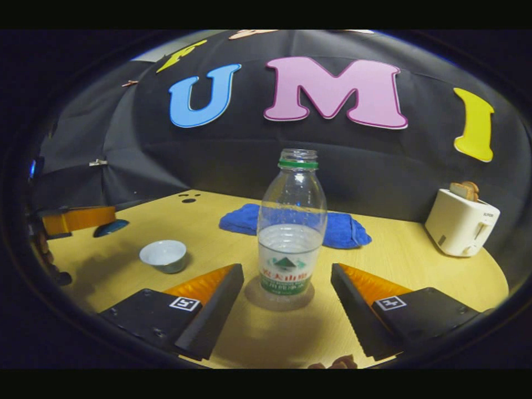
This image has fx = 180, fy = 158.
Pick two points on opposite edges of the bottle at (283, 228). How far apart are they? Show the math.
True size ≈ 6.3 cm
Opposite edges: (257, 226), (324, 233)
Size in pixels = √((324 - 257)² + (233 - 226)²) = 67 px
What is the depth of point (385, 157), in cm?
38.6
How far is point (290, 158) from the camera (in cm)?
13.7
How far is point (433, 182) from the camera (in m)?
0.361
